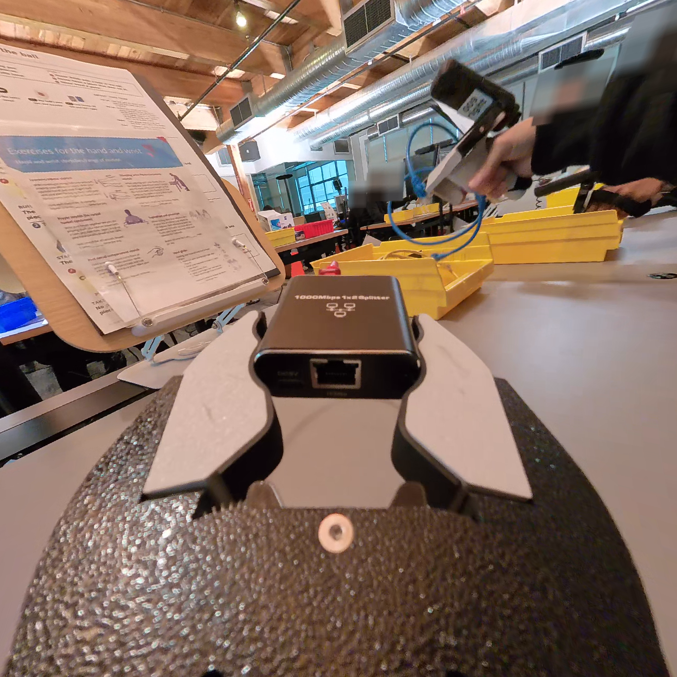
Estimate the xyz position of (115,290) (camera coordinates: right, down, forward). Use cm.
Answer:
(-27.8, -6.0, 35.4)

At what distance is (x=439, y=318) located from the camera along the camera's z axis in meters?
0.459

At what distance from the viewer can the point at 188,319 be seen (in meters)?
0.401

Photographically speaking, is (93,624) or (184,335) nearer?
(93,624)

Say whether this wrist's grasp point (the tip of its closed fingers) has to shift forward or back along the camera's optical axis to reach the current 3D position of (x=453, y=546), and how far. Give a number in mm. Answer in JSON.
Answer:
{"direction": "back", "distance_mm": 96}

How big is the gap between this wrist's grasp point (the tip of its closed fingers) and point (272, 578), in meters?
0.111

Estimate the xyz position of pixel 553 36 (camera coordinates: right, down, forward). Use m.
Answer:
(3.289, -4.630, 4.354)

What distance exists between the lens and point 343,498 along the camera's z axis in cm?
20.4

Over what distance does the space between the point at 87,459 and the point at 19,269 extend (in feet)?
0.718

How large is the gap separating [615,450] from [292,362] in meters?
0.245

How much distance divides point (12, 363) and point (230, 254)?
1.760 feet

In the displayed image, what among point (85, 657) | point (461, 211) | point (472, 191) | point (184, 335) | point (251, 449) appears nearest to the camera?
point (85, 657)

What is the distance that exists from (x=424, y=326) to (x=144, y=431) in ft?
0.315

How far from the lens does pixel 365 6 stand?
3.015 m

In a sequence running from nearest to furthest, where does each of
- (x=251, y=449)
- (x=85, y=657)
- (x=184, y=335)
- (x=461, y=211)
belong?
(x=85, y=657) < (x=251, y=449) < (x=184, y=335) < (x=461, y=211)

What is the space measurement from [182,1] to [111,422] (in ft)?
17.067

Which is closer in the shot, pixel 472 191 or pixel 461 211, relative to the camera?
pixel 472 191

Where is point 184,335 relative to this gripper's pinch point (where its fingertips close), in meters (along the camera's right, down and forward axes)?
(-1.565, -0.023, 2.746)

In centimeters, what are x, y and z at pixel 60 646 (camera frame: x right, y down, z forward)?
(-3.9, 4.3, 4.0)

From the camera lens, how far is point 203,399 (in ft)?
0.262

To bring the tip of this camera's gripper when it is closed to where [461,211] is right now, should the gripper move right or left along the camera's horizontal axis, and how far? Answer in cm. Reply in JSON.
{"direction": "right", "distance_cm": 180.1}

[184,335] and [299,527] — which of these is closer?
[299,527]

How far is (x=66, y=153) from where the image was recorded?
0.375 metres

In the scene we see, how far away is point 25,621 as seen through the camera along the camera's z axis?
4.3cm

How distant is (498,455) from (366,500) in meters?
0.160

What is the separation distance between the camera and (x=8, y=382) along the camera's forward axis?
0.579m

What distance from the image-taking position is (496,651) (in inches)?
1.48
